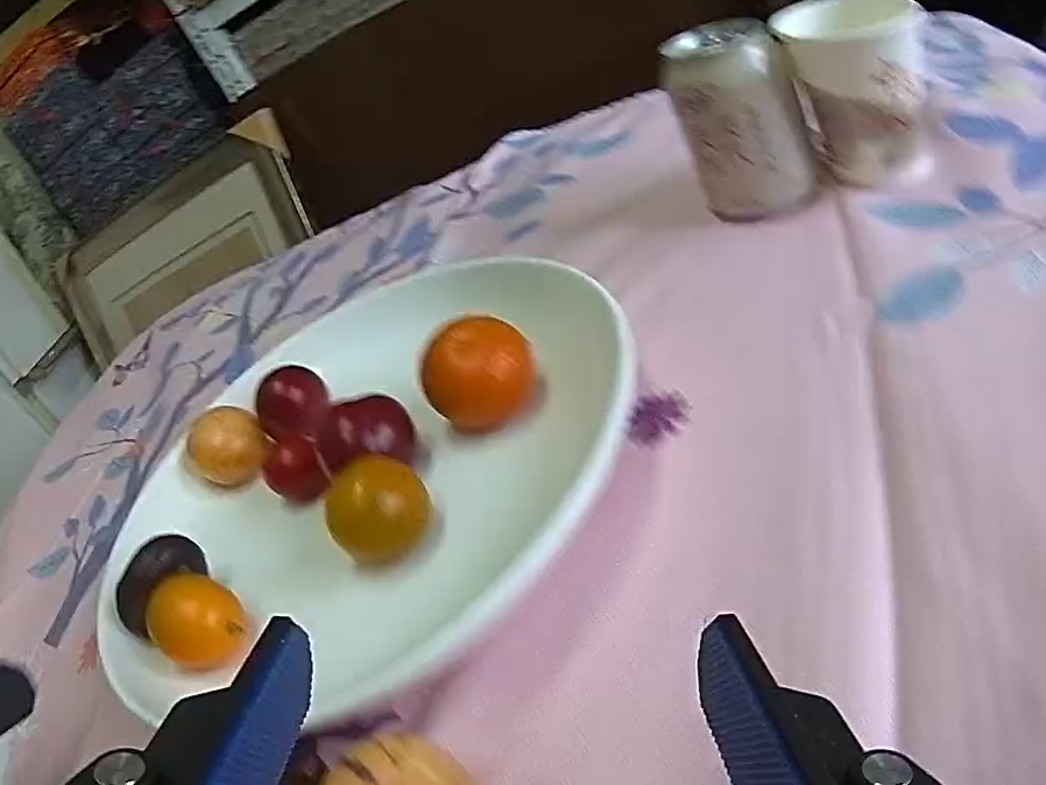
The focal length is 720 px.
From the camera's view, to catch the small orange located at x=480, y=362 before it topples sideways into the paper cup, put the support on its right or left side?

right

If the robot must leave behind whichever item appears nearer the bottom of the photo, which of the small orange located at x=480, y=362 or the paper cup does it take?

the paper cup

Would it be wrong to deny that the small orange located at x=480, y=362 is to the right of the paper cup, from the camera's perspective?

no

